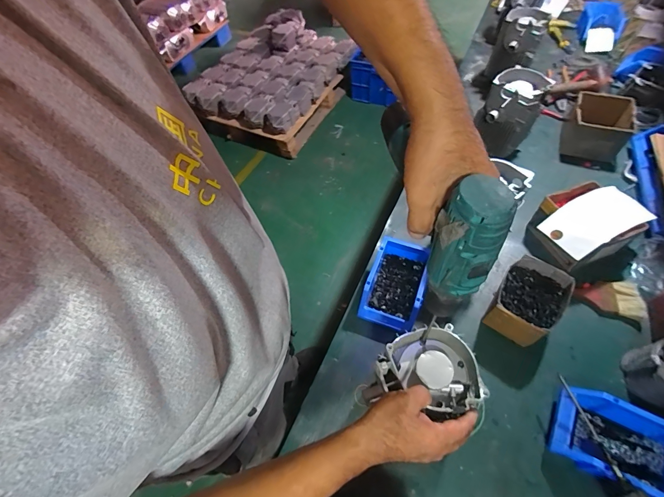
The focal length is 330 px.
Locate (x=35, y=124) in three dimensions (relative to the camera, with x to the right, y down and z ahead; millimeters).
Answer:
(-130, -54, 143)

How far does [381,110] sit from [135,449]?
2269 millimetres

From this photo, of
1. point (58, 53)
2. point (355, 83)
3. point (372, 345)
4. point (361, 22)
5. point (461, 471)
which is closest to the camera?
point (58, 53)

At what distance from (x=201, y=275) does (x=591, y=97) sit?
1138 millimetres

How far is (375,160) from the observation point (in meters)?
1.965

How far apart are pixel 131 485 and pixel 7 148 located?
0.211 metres

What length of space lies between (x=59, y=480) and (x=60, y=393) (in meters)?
0.047

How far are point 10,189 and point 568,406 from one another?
0.751m

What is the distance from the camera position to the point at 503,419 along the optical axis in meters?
0.589

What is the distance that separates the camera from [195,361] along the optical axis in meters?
0.215

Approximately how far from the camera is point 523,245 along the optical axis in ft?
2.575

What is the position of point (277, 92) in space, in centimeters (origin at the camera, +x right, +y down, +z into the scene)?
(-33.7, -97.4, 203.4)

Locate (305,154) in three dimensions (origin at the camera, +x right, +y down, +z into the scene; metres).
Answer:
(-0.163, -0.589, 2.049)

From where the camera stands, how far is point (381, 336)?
68.2 centimetres

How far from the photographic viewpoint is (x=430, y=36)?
239 mm

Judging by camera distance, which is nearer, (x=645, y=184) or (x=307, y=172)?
(x=645, y=184)

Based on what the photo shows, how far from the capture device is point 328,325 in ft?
4.695

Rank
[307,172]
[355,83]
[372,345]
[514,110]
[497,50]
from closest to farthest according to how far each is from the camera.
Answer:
[372,345], [514,110], [497,50], [307,172], [355,83]

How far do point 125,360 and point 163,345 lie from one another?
29mm

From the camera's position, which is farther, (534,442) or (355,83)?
(355,83)

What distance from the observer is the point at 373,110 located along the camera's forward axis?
2191 millimetres

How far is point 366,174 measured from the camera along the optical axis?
6.328 ft

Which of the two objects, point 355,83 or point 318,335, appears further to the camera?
point 355,83
